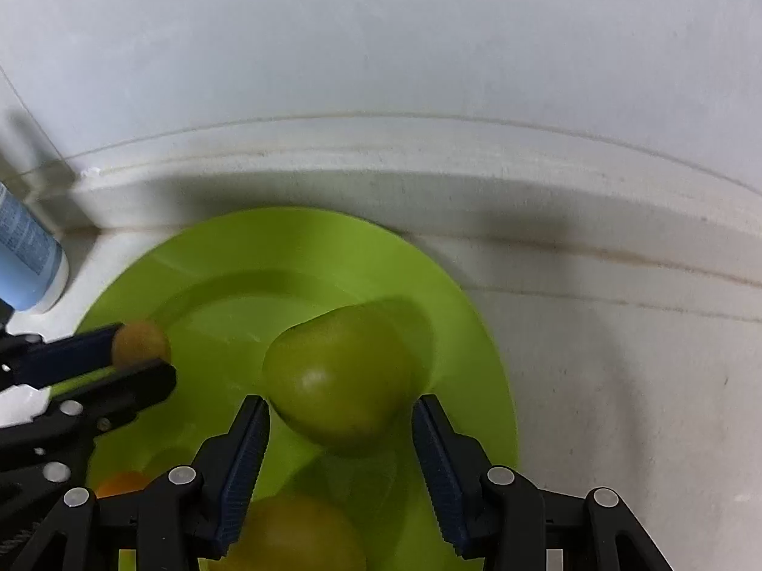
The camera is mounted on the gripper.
Input: Quick one: is the yellow-green fruit at (339, 374) under 3.4 cm wide? Format: JSON
Output: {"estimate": false}
Input: How far back from the lens is the yellow-green fruit at (339, 374), in centimeters? Format: JSON
Output: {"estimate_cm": 11.4}
Input: Find the depth of the yellowish fruit at (140, 341). I need it in centimeters. Format: JSON
Output: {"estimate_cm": 13.3}
